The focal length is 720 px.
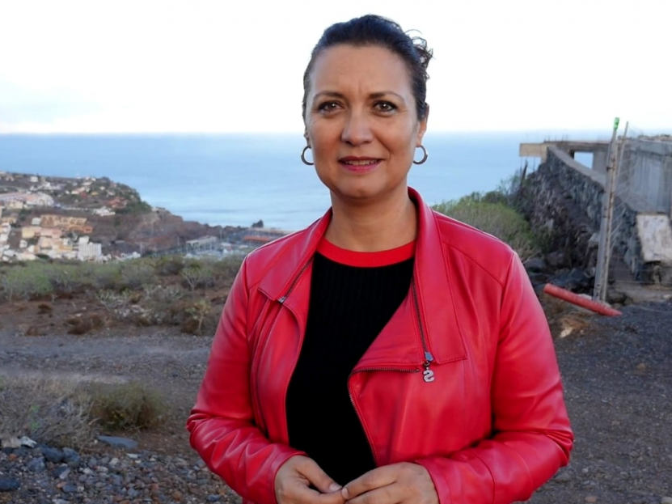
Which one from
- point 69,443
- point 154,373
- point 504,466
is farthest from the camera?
point 154,373

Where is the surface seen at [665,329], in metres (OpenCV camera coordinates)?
(3.52, 0.83, 7.67)

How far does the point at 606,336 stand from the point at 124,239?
19170 mm

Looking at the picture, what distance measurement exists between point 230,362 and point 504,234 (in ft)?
40.0

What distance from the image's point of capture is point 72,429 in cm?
456

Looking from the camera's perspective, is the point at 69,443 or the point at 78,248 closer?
the point at 69,443

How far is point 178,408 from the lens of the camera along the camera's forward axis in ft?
20.5

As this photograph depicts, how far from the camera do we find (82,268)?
50.0 ft

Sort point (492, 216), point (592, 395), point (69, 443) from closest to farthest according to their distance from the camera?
point (69, 443)
point (592, 395)
point (492, 216)

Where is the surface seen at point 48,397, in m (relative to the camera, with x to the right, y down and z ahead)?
(-1.94, 0.99, 4.90)

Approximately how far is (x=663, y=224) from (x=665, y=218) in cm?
20

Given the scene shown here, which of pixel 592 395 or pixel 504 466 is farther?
pixel 592 395

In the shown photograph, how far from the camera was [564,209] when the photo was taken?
14747mm

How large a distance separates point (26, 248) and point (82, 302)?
1255 cm

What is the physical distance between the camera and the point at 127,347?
29.1ft

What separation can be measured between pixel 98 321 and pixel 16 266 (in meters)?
9.00

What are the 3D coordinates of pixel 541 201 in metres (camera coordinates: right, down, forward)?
(5.29, -1.29, 18.58)

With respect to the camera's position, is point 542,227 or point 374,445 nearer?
point 374,445

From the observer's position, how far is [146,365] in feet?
26.0

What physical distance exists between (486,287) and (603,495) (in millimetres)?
3606

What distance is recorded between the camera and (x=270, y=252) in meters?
1.89

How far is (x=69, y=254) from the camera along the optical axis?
21.7m

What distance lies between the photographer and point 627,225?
1039 centimetres
